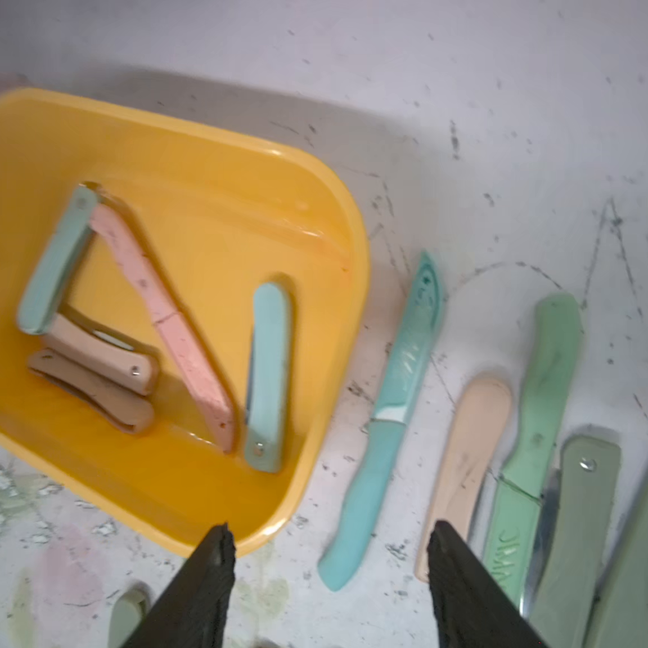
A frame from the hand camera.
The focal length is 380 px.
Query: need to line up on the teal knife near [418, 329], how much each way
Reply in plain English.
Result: The alignment correction needed for the teal knife near [418, 329] in the end effector's frame is 4.6 centimeters to the right and 0.3 centimeters up.
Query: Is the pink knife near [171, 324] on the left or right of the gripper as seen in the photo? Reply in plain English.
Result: Relative to the end effector, the pink knife near [171, 324] falls on the left.
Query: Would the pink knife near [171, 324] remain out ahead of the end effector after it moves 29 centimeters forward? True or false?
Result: False
